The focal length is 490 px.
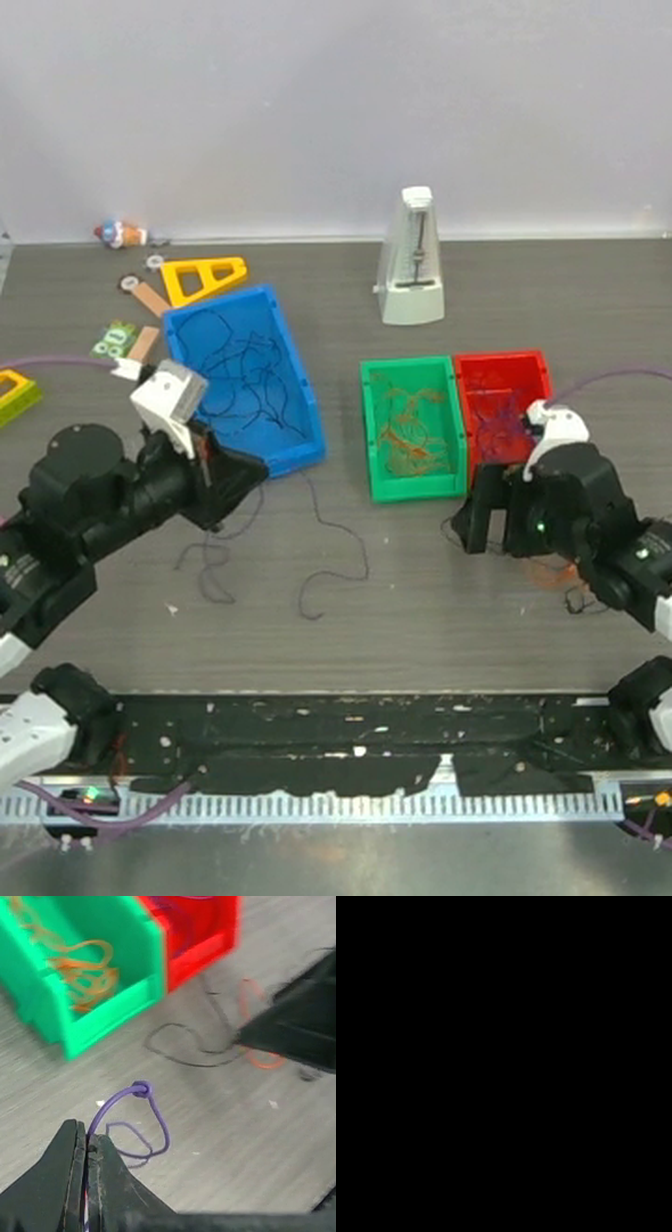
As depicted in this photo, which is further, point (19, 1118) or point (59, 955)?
point (59, 955)

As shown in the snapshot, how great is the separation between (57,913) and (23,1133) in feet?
0.736

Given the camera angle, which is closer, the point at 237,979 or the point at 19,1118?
the point at 19,1118

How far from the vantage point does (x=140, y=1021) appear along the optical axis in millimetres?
473

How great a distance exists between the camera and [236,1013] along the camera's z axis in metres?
0.537

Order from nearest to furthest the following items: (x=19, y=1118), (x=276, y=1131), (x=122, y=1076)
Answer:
(x=19, y=1118) < (x=122, y=1076) < (x=276, y=1131)

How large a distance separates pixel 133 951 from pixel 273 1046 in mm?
153

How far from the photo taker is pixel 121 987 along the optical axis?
0.473 meters

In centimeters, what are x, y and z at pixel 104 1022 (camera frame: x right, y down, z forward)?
(-5.4, -3.4, 40.9)

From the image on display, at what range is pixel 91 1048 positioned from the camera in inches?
17.16

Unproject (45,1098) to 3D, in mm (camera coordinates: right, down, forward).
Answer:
(-101, 28, 396)

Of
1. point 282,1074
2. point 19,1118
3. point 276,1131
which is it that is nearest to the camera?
point 19,1118

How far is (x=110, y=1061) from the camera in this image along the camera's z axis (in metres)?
0.440

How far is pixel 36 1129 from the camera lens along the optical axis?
38.2cm

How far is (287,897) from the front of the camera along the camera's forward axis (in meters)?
0.662

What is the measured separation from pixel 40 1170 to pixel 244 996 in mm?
476

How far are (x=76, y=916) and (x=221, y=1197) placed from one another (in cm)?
29.1

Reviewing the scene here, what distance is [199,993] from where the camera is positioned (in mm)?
523

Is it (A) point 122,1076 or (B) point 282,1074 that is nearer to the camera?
(A) point 122,1076

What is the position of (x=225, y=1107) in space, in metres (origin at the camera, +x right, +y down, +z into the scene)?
(0.052, 0.042, 0.481)

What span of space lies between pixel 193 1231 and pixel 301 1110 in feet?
1.675

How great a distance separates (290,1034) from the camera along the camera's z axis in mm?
366

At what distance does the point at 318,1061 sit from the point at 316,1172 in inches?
7.11
